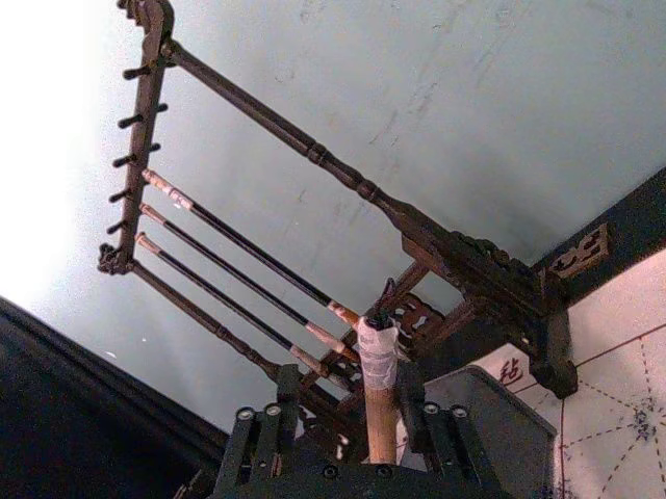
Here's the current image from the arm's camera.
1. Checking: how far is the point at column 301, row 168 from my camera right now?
Around 42.2 cm.
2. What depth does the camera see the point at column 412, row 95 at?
It's roughly 33.2 cm from the lens.
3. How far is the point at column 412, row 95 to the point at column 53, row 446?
roughly 99.8 cm
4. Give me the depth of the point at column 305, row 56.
The point at column 305, row 56 sits about 34.7 cm away.
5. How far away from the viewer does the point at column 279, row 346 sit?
The camera is 64.1 cm from the point at column 279, row 346.
